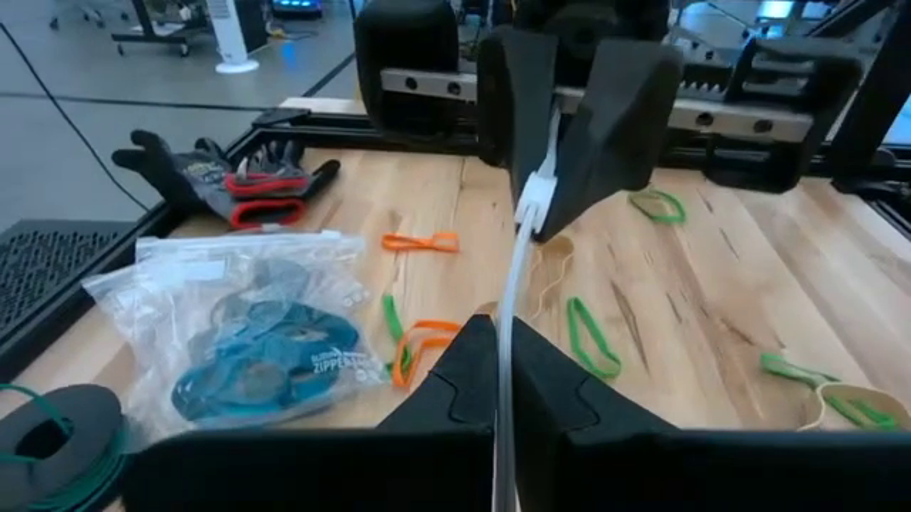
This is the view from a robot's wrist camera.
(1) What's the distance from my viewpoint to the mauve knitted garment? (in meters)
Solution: No mauve knitted garment in this image
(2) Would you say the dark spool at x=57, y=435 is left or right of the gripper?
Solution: Left
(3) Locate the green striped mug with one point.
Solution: Not visible
